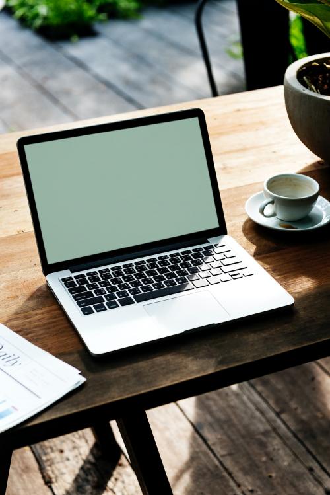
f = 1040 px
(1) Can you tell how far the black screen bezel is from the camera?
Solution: 1.61 m
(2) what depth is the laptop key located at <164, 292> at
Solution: 1.51 m
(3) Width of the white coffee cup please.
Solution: 0.10 m
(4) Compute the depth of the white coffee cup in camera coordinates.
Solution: 1.72 m
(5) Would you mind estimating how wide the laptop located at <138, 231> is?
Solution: 0.31 m
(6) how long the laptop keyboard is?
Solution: 0.26 m
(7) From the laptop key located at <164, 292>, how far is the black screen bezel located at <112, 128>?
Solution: 0.28 m
